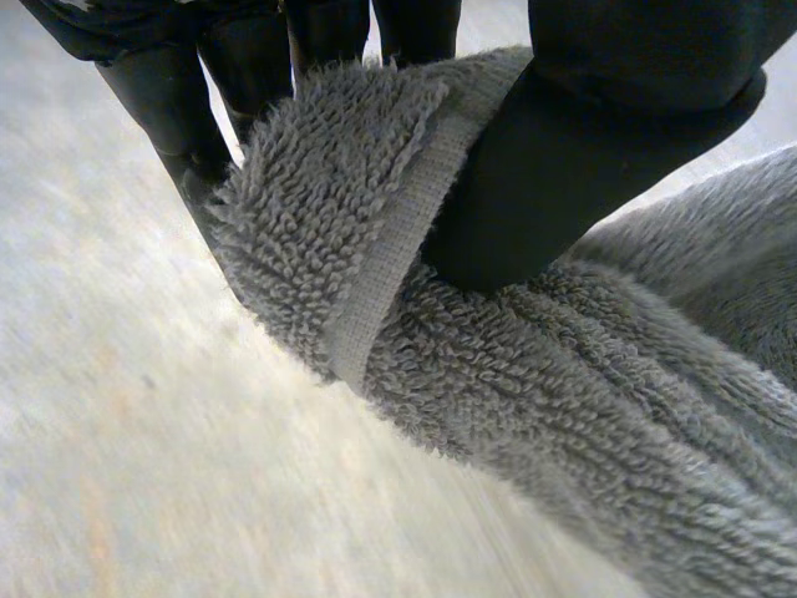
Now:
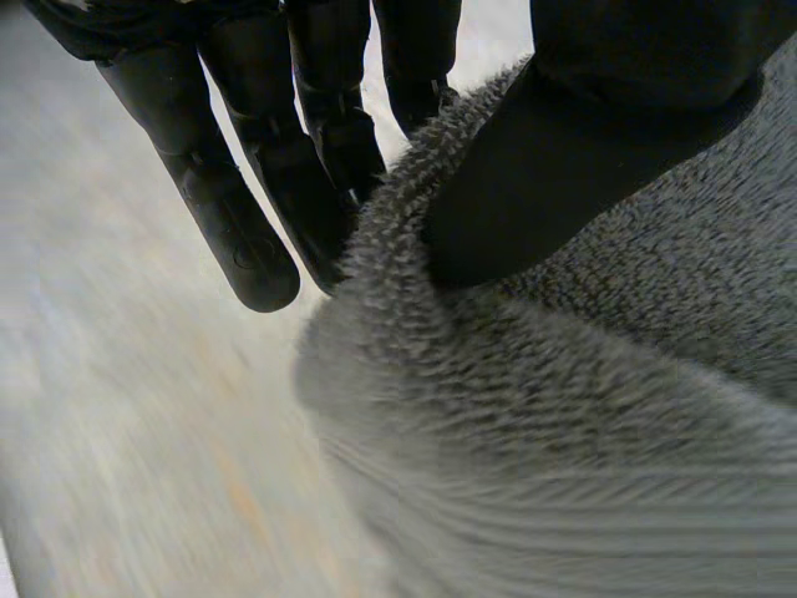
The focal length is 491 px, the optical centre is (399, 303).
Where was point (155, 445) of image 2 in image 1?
[21, 454]
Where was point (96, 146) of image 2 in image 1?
[64, 114]
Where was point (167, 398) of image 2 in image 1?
[53, 404]
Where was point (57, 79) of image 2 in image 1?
[45, 32]
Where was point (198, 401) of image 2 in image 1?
[85, 417]
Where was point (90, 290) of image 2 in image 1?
[6, 265]
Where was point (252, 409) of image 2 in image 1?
[140, 439]
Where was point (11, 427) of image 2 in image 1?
out of view
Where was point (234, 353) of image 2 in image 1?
[140, 374]
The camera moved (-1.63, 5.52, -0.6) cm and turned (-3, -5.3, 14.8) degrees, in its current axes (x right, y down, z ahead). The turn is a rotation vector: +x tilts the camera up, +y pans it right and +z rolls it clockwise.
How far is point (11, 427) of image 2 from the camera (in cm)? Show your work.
In image 1: out of view, so can't triangulate
Depth by eye ~ 55.4 cm
